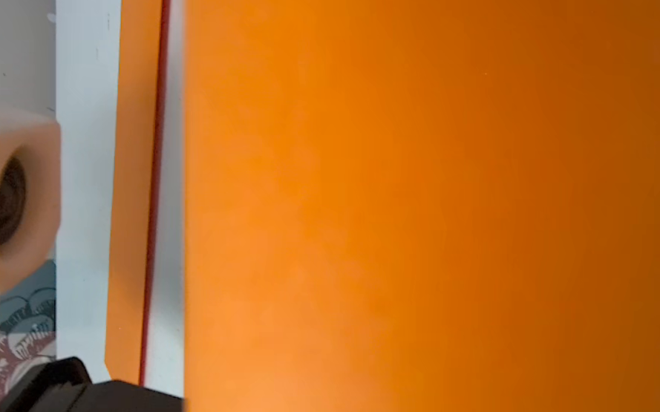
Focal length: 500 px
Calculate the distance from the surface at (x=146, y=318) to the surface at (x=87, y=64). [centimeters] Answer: I get 24.9 centimeters.
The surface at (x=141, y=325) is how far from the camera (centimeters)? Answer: Estimated at 32.8 centimeters.
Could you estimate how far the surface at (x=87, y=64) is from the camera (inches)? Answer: That's 18.8 inches.
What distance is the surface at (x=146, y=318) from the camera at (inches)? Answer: The surface at (x=146, y=318) sits about 12.7 inches away.
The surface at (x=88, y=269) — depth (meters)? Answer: Close to 0.470 meters.
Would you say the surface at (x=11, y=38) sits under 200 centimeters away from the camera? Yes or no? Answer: Yes.
